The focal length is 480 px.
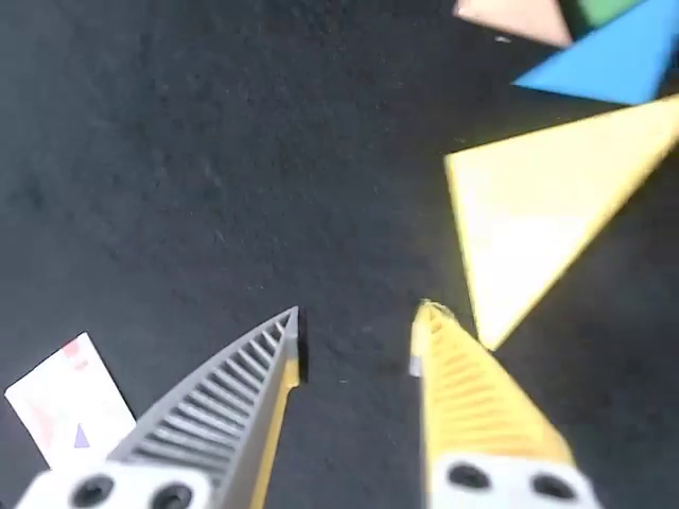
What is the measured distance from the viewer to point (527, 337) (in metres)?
0.17

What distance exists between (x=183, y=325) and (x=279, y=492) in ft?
0.30

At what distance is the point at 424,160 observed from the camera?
0.554 ft

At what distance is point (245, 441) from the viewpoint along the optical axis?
0.09 meters

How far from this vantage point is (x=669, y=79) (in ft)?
0.45

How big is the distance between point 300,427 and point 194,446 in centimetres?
14.3

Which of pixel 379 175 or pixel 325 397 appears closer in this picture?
pixel 379 175

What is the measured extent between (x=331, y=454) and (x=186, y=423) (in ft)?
0.47

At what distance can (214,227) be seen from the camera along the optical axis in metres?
0.21

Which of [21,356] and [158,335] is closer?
[158,335]

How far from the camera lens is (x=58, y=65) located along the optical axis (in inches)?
9.29

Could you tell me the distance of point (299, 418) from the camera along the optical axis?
217 millimetres

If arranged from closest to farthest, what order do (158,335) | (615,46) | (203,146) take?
1. (615,46)
2. (203,146)
3. (158,335)

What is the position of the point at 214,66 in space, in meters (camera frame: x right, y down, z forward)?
(-0.046, -0.075, 0.198)

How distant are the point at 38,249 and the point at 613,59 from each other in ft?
0.93

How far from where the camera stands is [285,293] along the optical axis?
0.672ft

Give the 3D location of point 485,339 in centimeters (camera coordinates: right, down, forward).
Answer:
(5.7, 3.3, 17.4)

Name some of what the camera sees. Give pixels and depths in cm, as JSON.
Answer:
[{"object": "small white card", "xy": [67, 401], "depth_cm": 28.6}]
